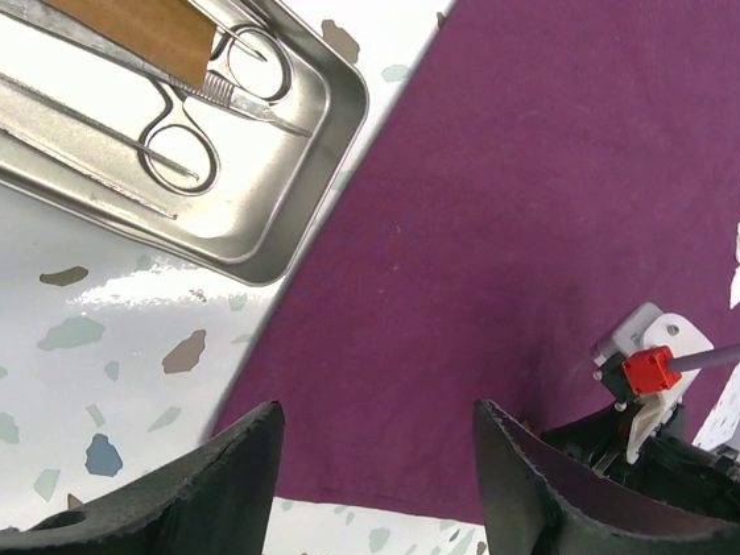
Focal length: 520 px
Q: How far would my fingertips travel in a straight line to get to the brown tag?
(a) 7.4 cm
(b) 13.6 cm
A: (b)
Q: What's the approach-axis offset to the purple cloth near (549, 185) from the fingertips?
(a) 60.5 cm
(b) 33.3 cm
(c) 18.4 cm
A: (c)
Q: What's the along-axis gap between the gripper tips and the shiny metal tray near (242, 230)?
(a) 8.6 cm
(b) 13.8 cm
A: (a)
